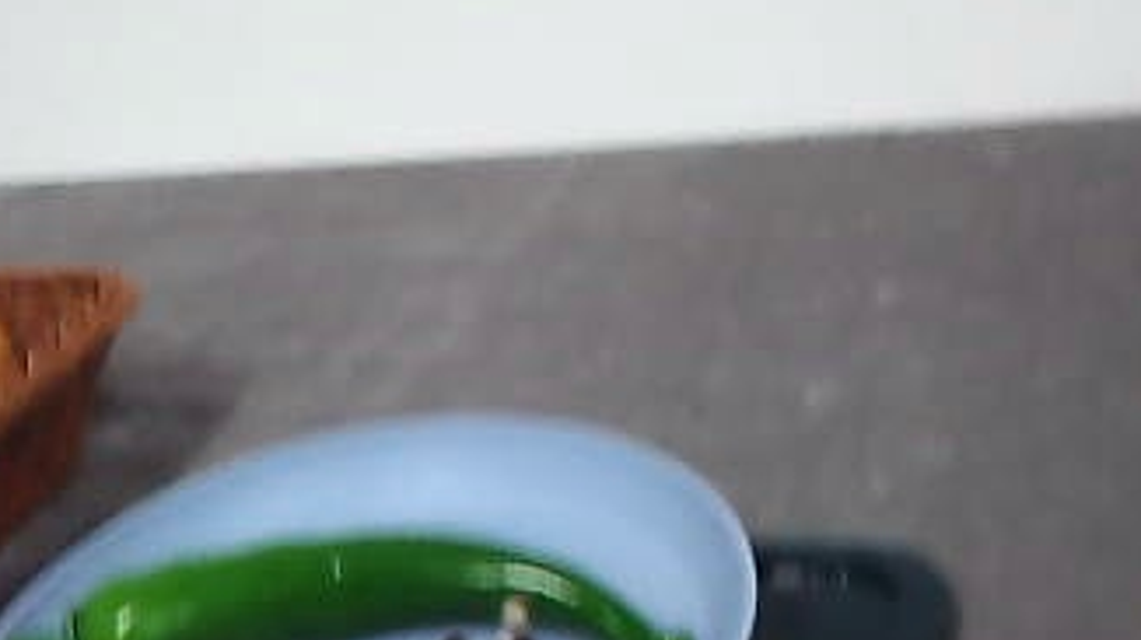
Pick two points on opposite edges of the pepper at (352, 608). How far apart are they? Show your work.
Physical span ≈ 14.3 cm
Endpoints: (71, 618), (620, 599)
Span in the image = √((620 - 71)² + (618 - 599)²) = 549 px
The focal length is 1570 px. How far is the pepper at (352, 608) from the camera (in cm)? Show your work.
Depth = focal length · physical span / span in the image = 1570 · 14.3 / 549 = 40.9 cm
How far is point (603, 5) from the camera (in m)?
0.749
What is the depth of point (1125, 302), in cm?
54.4
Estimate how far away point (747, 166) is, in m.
0.728
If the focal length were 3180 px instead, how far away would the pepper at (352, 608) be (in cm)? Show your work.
Depth = focal length · physical span / span in the image = 3180 · 14.3 / 549 = 82.8 cm
